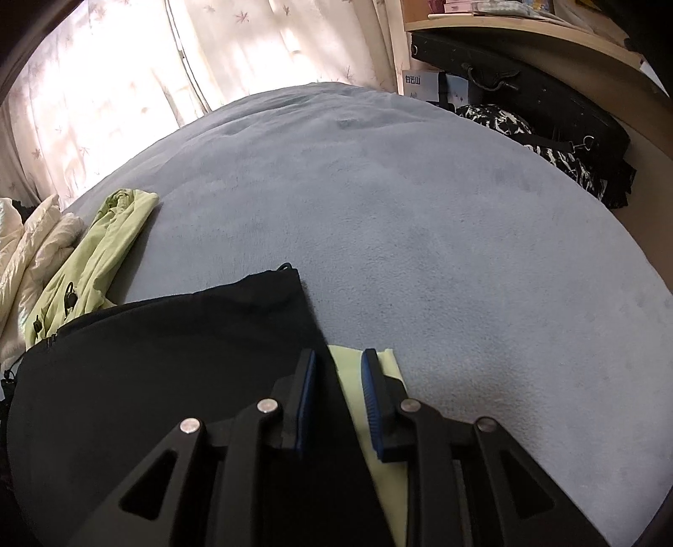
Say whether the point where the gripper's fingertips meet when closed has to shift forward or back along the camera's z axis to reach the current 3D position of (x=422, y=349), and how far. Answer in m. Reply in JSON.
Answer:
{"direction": "back", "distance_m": 0.022}

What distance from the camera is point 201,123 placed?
59.8 centimetres

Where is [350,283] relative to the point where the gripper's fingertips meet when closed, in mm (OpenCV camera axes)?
(5, -40, 9)

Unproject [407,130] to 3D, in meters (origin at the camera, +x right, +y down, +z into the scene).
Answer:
(0.088, -0.203, 0.276)

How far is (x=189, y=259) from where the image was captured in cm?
17.8

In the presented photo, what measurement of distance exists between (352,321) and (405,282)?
1.38 inches

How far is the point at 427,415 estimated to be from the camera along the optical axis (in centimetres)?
6.9

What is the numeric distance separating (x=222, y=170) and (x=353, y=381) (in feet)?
1.00

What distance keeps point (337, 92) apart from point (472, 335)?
2.150 ft

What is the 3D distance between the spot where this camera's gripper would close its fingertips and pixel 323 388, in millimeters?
26

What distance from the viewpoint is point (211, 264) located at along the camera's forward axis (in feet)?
0.56

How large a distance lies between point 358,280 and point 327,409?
6.9 cm

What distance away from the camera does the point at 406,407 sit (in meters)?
0.07

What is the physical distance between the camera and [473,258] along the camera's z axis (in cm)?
13.4

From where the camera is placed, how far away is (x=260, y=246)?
0.564 ft

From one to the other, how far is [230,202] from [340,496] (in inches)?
9.60

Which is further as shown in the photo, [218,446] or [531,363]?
[531,363]

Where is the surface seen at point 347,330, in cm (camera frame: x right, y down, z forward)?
(0.4, 2.0, 12.0)

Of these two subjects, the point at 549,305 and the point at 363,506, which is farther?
the point at 549,305

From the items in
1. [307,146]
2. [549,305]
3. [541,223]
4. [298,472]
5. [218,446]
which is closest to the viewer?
[218,446]

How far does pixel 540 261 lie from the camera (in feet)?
0.40

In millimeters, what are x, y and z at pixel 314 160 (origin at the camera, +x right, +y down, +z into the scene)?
(-25, -136, 248)

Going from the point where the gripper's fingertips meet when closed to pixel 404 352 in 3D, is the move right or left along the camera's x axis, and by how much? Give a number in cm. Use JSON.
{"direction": "right", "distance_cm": 2.8}

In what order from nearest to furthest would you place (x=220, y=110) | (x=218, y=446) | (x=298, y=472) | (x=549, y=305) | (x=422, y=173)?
(x=218, y=446) → (x=298, y=472) → (x=549, y=305) → (x=422, y=173) → (x=220, y=110)

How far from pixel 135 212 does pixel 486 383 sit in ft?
1.17

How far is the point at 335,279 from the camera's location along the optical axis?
0.14 metres

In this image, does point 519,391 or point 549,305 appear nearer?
point 519,391
